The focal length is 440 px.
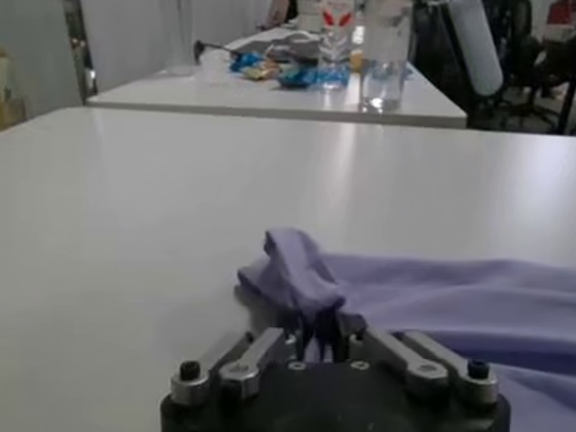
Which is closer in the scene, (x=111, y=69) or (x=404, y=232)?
(x=404, y=232)

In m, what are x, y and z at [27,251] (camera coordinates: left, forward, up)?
(0.175, 0.293, -0.023)

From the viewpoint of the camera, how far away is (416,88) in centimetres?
82.9

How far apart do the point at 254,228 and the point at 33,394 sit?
17.5 cm

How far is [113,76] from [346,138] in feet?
6.35

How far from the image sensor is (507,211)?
0.36m

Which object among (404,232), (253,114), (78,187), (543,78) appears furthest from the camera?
(543,78)

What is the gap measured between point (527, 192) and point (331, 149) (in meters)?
0.20

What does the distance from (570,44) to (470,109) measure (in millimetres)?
979

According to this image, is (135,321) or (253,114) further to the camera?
(253,114)

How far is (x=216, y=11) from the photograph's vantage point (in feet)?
11.61

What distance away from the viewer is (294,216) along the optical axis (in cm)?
34.4

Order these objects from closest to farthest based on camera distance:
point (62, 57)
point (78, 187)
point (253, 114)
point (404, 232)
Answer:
1. point (404, 232)
2. point (78, 187)
3. point (253, 114)
4. point (62, 57)

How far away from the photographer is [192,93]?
2.476 ft

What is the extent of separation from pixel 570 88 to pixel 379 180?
3.00m

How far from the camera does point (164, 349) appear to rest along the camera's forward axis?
8.49 inches

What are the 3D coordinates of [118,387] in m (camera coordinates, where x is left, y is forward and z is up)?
(0.076, 0.195, -0.076)

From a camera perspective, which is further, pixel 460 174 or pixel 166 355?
pixel 460 174

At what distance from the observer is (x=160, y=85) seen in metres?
0.82

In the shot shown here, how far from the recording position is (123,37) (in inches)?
86.29

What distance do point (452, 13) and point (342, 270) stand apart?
82.28 inches

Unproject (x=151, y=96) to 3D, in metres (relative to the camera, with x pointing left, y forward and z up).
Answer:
(0.226, 0.727, 0.199)

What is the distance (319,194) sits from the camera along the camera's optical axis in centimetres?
38.3
